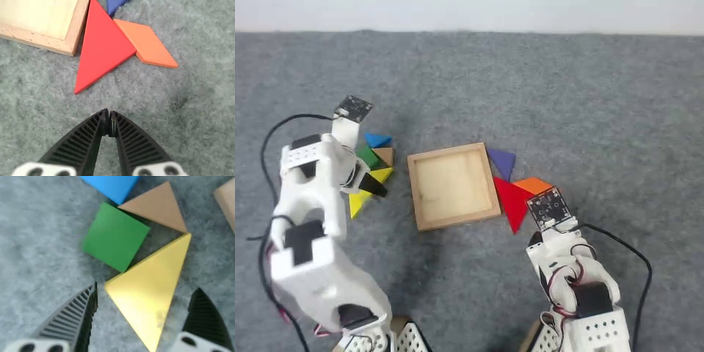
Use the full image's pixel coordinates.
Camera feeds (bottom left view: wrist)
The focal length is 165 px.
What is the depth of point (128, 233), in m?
0.109
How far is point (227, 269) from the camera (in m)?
0.115
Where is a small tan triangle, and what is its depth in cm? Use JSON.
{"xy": [158, 209], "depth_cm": 10.4}
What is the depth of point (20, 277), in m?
0.135
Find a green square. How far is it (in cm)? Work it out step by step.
Position in the image: (115, 236)
Endpoints: (92, 223), (137, 250)
Apparent size = √((137 - 92)² + (250 - 223)²) = 52 px
True size ≈ 3.5 cm
Distance from the camera = focal length × true size / apparent size = 165 × 3.5 / 52 = 11.1 cm
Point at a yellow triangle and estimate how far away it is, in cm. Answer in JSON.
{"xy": [150, 297], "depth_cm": 11.7}
